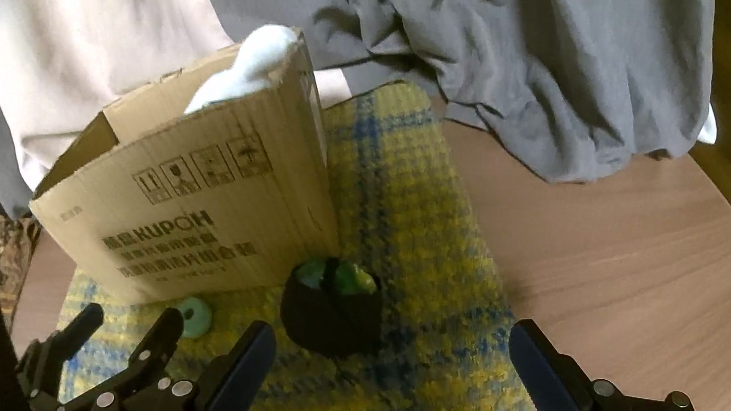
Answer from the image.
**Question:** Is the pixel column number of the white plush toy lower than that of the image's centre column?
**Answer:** yes

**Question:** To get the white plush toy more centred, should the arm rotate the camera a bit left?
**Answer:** yes

